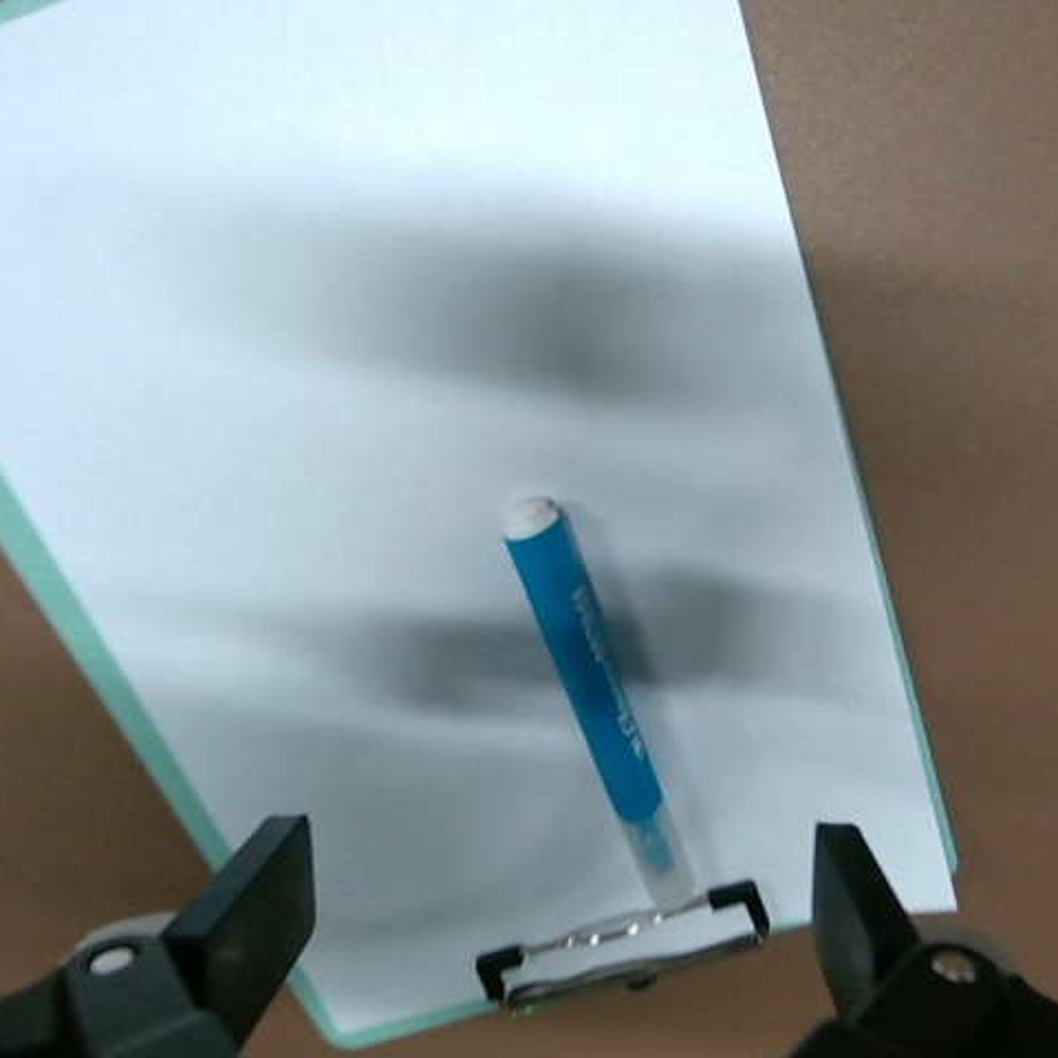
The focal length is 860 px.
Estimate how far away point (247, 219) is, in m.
0.199
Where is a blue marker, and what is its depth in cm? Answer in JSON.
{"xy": [596, 693], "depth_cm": 23.0}
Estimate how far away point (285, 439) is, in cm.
21.8
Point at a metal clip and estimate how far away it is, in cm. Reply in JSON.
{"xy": [622, 951], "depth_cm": 27.6}
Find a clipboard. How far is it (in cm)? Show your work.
Position in the image: (358, 331)
Endpoints: (19, 573), (829, 366)
Apparent span = √((829 − 19)² + (573 − 366)²) = 836 px
Real span ≈ 22.3 cm
Depth = focal length × real span ÷ apparent span = 860 × 22.3 ÷ 836 = 22.9 cm
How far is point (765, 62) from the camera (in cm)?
19.2
